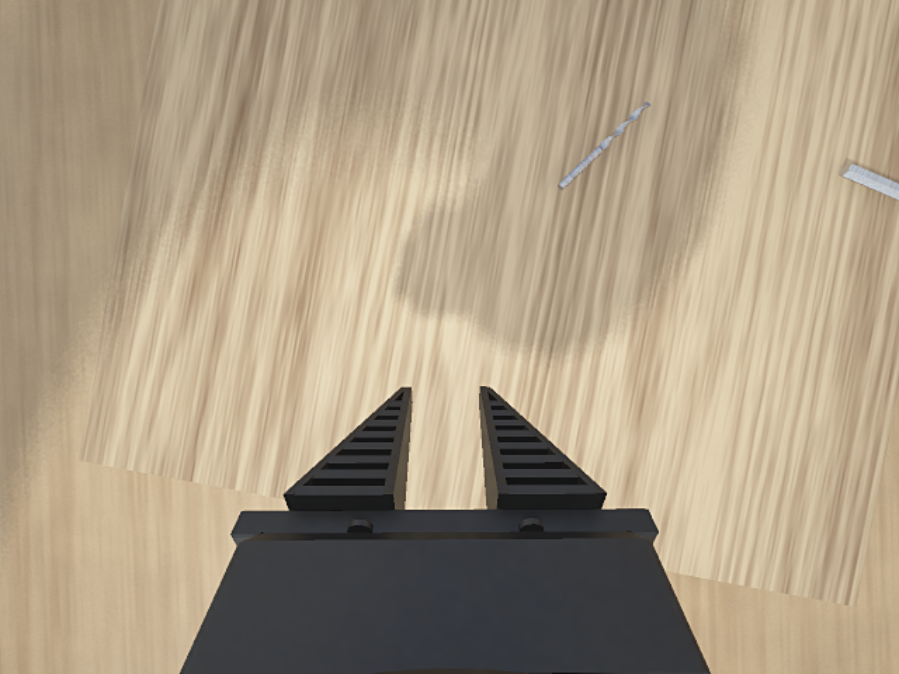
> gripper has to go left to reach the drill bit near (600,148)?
nope
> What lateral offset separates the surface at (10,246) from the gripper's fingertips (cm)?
left 18.2 cm
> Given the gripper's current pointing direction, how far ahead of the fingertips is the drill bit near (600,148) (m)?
0.076 m
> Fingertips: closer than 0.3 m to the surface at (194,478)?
yep
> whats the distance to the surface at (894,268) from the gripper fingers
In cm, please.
19.1 cm
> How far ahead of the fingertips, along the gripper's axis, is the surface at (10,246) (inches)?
2.5 in
